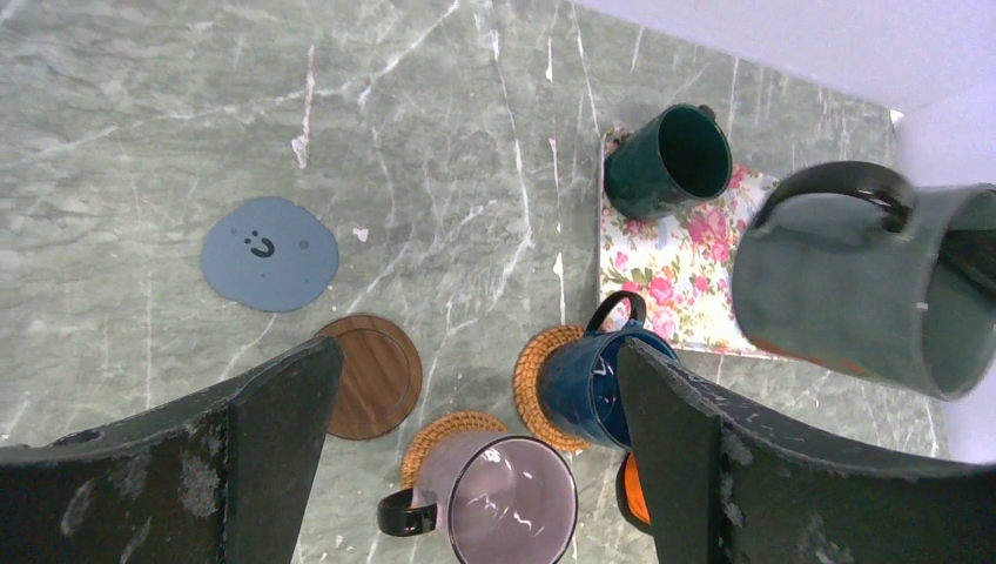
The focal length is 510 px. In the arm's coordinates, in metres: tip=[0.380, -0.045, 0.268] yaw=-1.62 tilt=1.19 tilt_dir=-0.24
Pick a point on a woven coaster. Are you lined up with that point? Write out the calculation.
Woven coaster: at (558, 335)
Spot straight below the gripper: (345, 387)
Offset right in the image: about 0.178 m
Offset up in the image: about 0.051 m
Image right, in the arm's axes = (cos(yaw), sin(yaw)) = (cos(-1.62), sin(-1.62)) = (-0.049, -0.999)
Image up, in the arm's axes = (-sin(yaw), cos(yaw)) = (0.999, -0.049)
Move = offset right * image right + offset up * image up = 0.178 * (-0.049, -0.999) + 0.051 * (0.999, -0.049) = (0.042, -0.180) m
Target = tip + move = (0.380, -0.045) + (0.042, -0.180) = (0.422, -0.225) m
Distance to move = sqrt(0.042^2 + (-0.180)^2) = 0.185 m
Lined up (within 0.02 m)? 0.185 >= 0.02, so no
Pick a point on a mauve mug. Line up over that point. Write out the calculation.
Mauve mug: at (492, 494)
Spot straight below the gripper: (345, 387)
Offset right in the image: about 0.118 m
Offset up in the image: about -0.077 m
Image right, in the arm's axes = (cos(yaw), sin(yaw)) = (cos(-1.62), sin(-1.62)) = (-0.049, -0.999)
Image up, in the arm's axes = (-sin(yaw), cos(yaw)) = (0.999, -0.049)
Move = offset right * image right + offset up * image up = 0.118 * (-0.049, -0.999) + (-0.077) * (0.999, -0.049) = (-0.083, -0.114) m
Target = tip + move = (0.380, -0.045) + (-0.083, -0.114) = (0.297, -0.159) m
Distance to move = sqrt((-0.083)^2 + (-0.114)^2) = 0.141 m
Lined up before moving (within 0.02 m)? 0.141 >= 0.02, so no
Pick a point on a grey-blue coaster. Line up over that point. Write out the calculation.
Grey-blue coaster: at (271, 249)
Spot straight below the gripper: (345, 387)
Offset right in the image: about -0.060 m
Offset up in the image: about 0.095 m
Image right, in the arm's axes = (cos(yaw), sin(yaw)) = (cos(-1.62), sin(-1.62)) = (-0.049, -0.999)
Image up, in the arm's axes = (-sin(yaw), cos(yaw)) = (0.999, -0.049)
Move = offset right * image right + offset up * image up = -0.060 * (-0.049, -0.999) + 0.095 * (0.999, -0.049) = (0.098, 0.055) m
Target = tip + move = (0.380, -0.045) + (0.098, 0.055) = (0.478, 0.010) m
Distance to move = sqrt(0.098^2 + 0.055^2) = 0.112 m
Lined up before moving (within 0.02 m)? 0.112 >= 0.02, so no
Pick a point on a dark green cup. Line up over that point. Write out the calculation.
Dark green cup: at (686, 149)
Spot straight below the gripper: (345, 387)
Offset right in the image: about 0.287 m
Offset up in the image: about 0.228 m
Image right, in the arm's axes = (cos(yaw), sin(yaw)) = (cos(-1.62), sin(-1.62)) = (-0.049, -0.999)
Image up, in the arm's axes = (-sin(yaw), cos(yaw)) = (0.999, -0.049)
Move = offset right * image right + offset up * image up = 0.287 * (-0.049, -0.999) + 0.228 * (0.999, -0.049) = (0.214, -0.298) m
Target = tip + move = (0.380, -0.045) + (0.214, -0.298) = (0.594, -0.343) m
Distance to move = sqrt(0.214^2 + (-0.298)^2) = 0.367 m
Lined up before moving (within 0.02 m)? 0.367 >= 0.02, so no
